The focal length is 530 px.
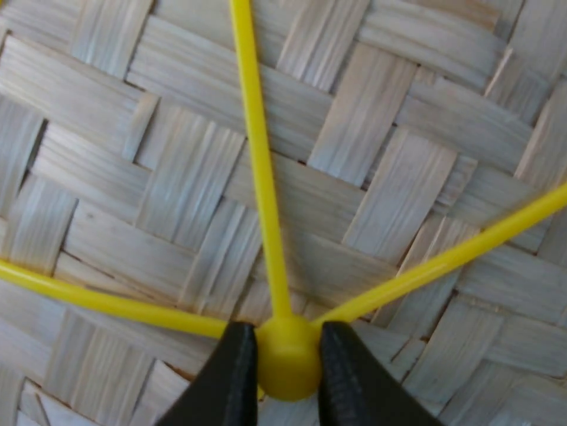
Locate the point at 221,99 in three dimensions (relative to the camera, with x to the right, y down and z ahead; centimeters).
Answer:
(-1.3, -2.4, 11.2)

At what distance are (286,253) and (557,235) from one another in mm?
58

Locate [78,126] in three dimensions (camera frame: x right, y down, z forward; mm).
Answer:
(-44, -18, 114)

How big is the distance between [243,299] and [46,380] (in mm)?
54

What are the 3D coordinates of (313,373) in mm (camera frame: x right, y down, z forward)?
(6, 32, 108)

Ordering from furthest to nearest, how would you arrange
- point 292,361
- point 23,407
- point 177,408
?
point 23,407 → point 292,361 → point 177,408

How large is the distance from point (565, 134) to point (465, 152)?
20mm

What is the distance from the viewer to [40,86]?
0.114 meters

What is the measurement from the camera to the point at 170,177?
0.114m

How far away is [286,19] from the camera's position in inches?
4.29

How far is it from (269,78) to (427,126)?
3.4 centimetres

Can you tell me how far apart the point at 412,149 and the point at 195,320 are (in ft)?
0.195

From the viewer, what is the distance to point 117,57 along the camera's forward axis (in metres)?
0.112

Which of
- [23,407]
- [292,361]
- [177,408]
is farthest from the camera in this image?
[23,407]

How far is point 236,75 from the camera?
111mm

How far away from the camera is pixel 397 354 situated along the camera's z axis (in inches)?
4.69

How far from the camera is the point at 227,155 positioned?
0.370 ft

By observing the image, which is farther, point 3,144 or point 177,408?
point 3,144

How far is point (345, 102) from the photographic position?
111mm

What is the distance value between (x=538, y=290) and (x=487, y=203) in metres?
0.023

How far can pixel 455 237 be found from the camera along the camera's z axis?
115mm

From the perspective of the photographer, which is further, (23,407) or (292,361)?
(23,407)
